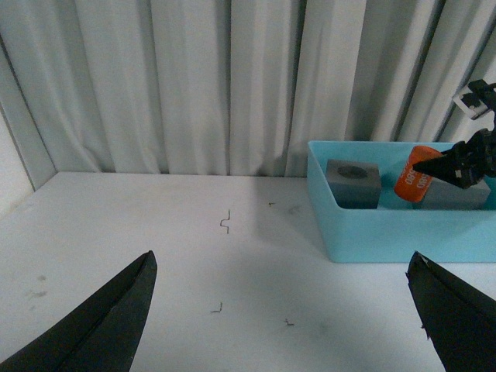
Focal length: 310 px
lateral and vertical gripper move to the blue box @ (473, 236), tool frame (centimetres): right: 30.3, down: 19.8
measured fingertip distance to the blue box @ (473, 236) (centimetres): 44.4
